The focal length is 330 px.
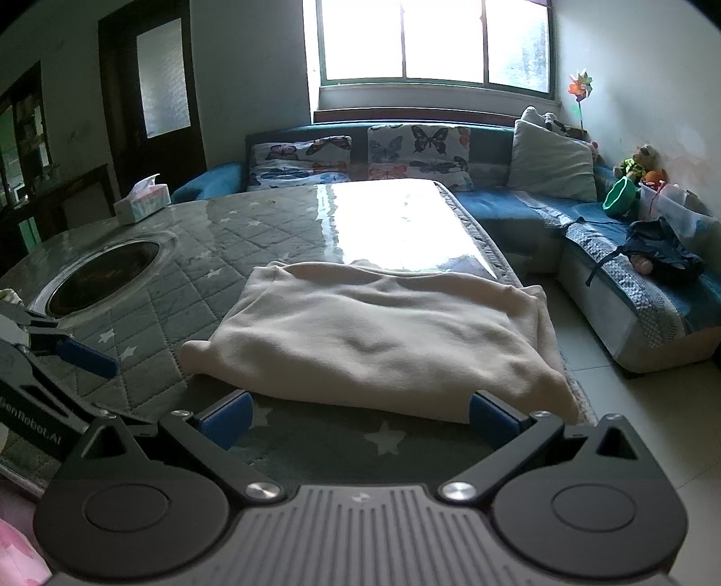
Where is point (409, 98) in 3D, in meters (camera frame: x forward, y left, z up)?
(2.256, -0.396, 1.693)

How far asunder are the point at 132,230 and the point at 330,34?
8.428ft

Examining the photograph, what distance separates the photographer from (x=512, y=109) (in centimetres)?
223.6

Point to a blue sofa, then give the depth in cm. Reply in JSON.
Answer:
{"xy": [532, 211], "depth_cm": 145.2}

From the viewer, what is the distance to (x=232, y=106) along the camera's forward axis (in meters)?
1.780

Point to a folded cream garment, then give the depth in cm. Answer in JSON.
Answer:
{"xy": [383, 342], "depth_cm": 22.7}

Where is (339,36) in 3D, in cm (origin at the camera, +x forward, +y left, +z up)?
(206.0, 16.8, 225.7)

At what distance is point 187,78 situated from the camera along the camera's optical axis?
5.369ft

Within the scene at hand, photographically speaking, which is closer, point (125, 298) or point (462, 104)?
point (125, 298)

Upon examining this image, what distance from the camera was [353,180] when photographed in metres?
1.856

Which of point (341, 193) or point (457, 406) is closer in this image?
point (457, 406)

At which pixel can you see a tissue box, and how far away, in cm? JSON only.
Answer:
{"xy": [142, 198], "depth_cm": 61.3}

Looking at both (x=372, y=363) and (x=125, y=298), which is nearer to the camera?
(x=372, y=363)

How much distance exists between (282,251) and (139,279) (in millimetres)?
215

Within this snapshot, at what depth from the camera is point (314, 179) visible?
1697 mm

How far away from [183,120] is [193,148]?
1.383 feet

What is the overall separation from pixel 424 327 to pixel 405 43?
290.5 centimetres

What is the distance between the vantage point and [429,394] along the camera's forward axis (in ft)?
0.623

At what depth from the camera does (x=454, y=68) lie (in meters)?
2.193

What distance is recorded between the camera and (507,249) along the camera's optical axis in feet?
4.785
